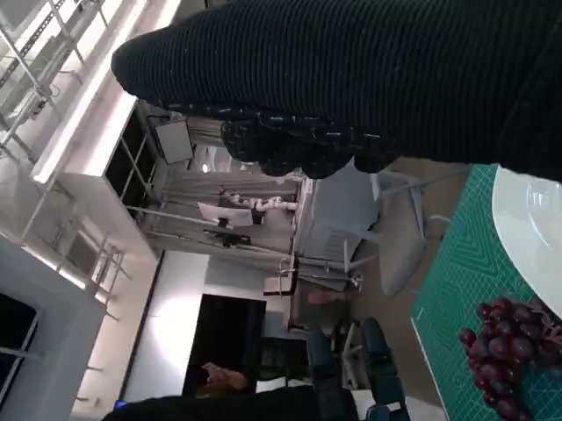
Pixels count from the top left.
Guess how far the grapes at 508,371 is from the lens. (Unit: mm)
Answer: 348 mm
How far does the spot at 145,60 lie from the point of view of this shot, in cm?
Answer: 8.6 cm
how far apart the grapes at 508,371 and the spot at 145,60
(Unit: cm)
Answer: 41.8 cm
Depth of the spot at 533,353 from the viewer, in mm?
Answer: 312 mm
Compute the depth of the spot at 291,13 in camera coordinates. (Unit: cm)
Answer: 7.2 cm
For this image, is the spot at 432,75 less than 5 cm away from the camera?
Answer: no
